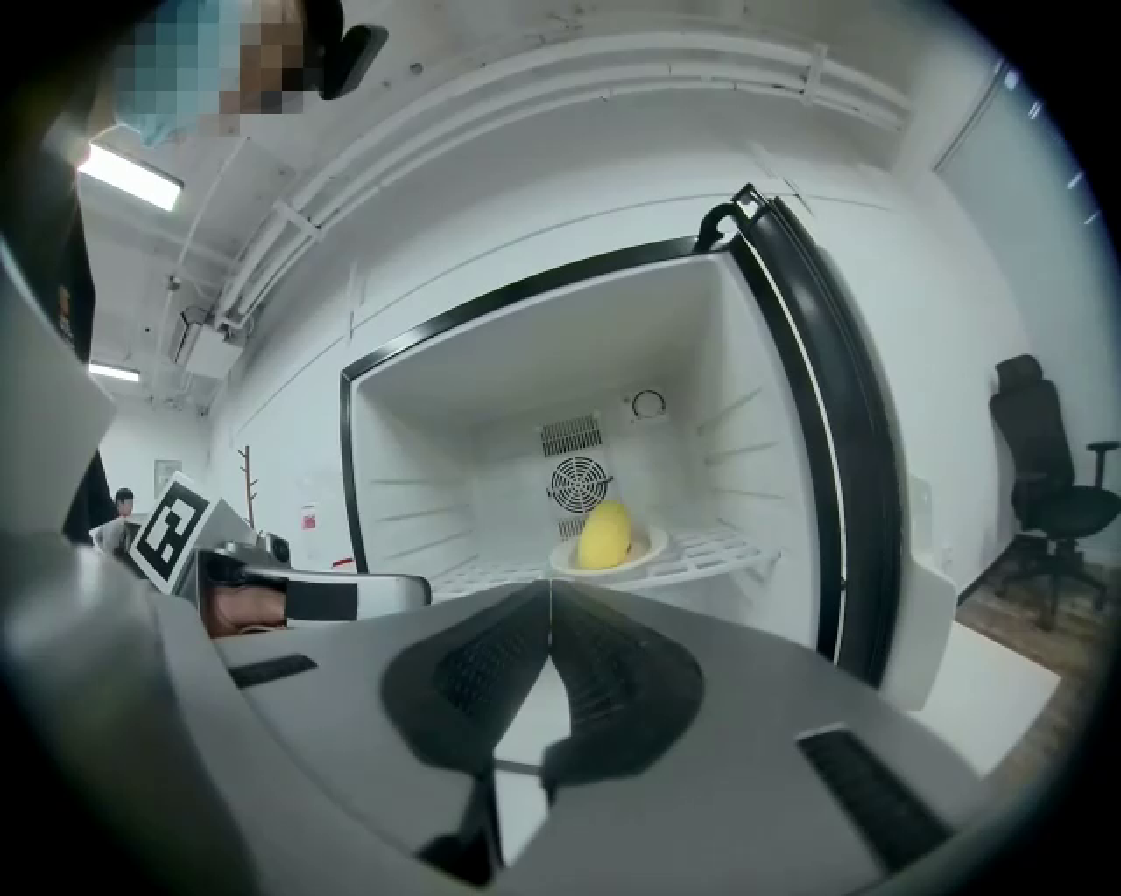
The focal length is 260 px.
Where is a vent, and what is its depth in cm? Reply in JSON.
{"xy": [578, 434], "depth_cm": 38.6}
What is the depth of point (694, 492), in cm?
34.2
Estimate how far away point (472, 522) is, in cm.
39.3
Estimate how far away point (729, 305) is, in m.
0.170
